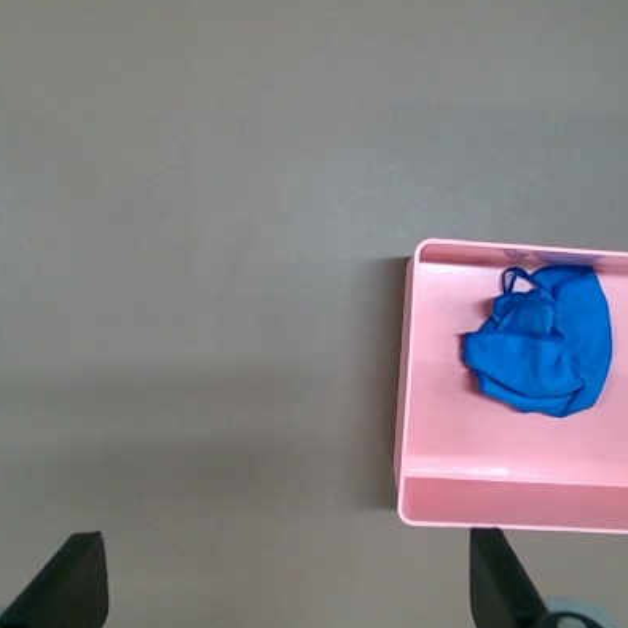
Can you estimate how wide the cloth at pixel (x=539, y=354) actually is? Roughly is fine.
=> Just about 14 cm.
